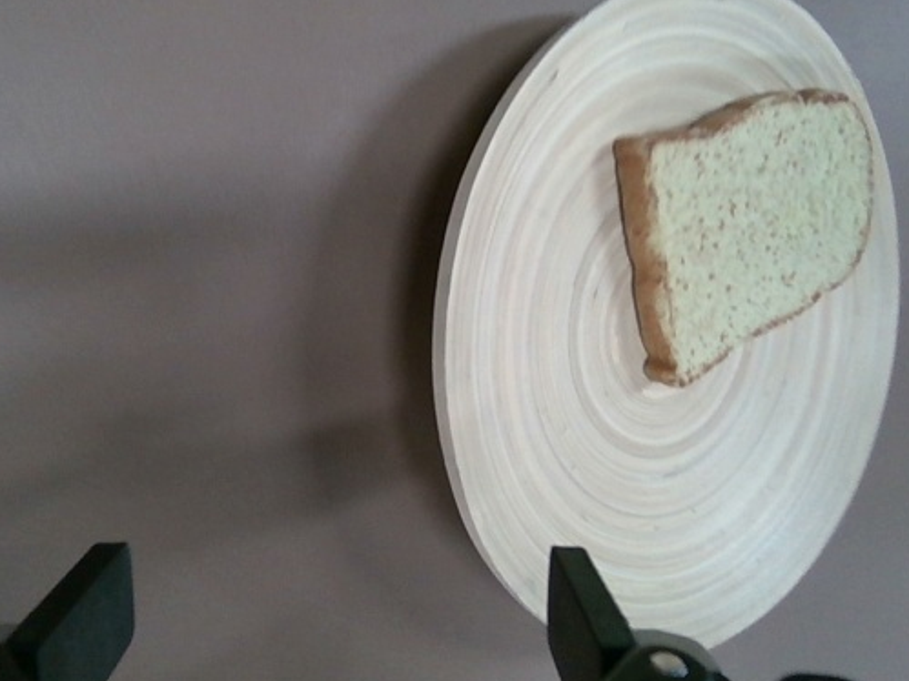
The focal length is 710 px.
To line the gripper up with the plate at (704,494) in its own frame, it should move 0.173 m to the right and 0.043 m down.
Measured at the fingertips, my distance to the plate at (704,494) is 0.262 m.
